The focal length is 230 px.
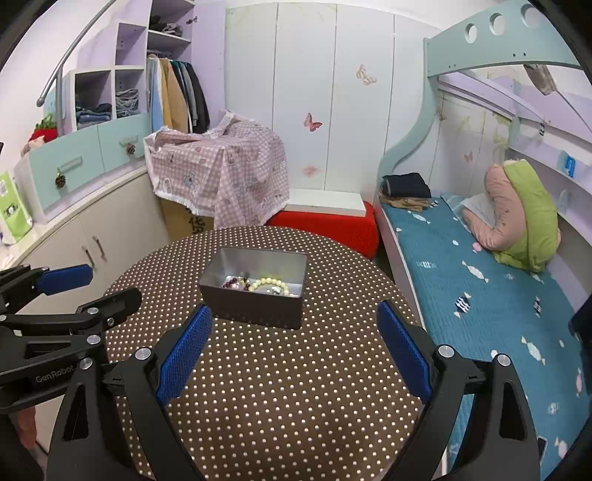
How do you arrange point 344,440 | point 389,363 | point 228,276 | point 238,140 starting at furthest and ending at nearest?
point 238,140 > point 228,276 > point 389,363 > point 344,440

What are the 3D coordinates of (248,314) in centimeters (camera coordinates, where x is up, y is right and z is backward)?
(-9.5, -6.2, -30.7)

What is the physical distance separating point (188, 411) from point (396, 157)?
1.702 meters

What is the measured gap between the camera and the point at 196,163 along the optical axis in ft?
2.937

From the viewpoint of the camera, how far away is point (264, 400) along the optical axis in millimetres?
223

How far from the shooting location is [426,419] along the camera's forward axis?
0.042 metres

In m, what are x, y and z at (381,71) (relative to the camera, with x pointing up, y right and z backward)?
(1.175, 0.598, -1.114)

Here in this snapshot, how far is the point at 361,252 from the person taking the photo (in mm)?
1511

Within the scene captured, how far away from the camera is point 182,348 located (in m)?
0.079

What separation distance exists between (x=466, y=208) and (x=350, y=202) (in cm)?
82.4

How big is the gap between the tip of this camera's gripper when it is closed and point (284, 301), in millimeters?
155

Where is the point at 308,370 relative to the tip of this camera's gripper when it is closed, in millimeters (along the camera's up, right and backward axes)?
(-120, 20, -130)

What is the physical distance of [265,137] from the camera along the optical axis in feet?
4.108

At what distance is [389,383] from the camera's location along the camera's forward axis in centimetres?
23.4

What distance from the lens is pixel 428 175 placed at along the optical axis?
1.444 meters

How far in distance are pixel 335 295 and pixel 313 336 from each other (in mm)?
90

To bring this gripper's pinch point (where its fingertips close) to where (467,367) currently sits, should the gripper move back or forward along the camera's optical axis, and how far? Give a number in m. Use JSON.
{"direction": "back", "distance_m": 0.073}

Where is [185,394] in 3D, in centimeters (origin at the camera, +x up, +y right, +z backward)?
(-18.4, -13.2, -21.7)

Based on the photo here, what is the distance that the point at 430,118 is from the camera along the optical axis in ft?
3.902

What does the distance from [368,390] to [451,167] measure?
1766mm

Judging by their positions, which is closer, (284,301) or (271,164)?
(284,301)

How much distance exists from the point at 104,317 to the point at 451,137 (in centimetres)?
191.1

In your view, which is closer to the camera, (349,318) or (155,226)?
(349,318)

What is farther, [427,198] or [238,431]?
[427,198]

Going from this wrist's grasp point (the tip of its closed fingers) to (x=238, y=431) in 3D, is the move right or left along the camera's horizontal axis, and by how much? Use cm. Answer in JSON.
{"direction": "left", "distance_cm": 6.1}

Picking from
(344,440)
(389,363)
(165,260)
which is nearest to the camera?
(344,440)

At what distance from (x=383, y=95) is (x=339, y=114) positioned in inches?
13.70
